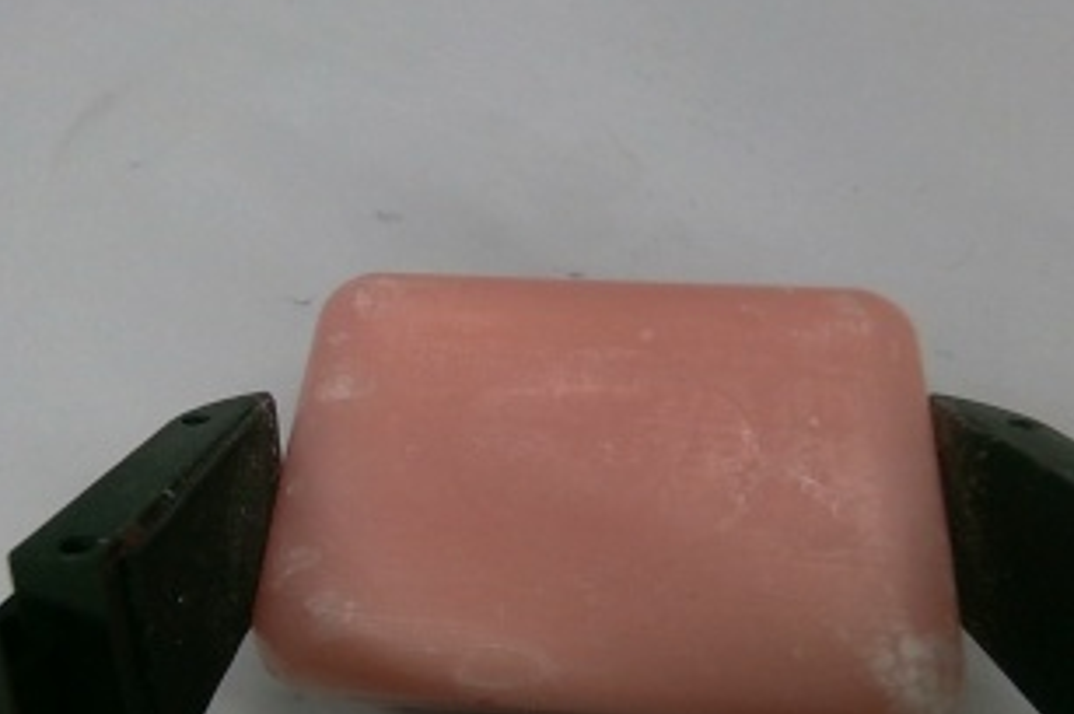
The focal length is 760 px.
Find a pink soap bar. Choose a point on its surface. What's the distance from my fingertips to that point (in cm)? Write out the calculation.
Where the fingertips would meet: at (590, 464), depth ≈ 11.2 cm
Pink soap bar: at (610, 512), depth ≈ 7.4 cm
Ahead = object depth - fingertip depth = 7.4 - 11.2 = -3.8 cm
Right of the fingertips ≈ -0.1 cm
Down from the fingertips ≈ 0.2 cm
Total distance = √(ahead² + right² + down²) = √((-3.8)² + (-0.1)² + 0.2²) = 3.8 cm
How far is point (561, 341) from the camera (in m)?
0.08
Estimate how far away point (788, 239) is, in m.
0.13
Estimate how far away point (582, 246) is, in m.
0.13
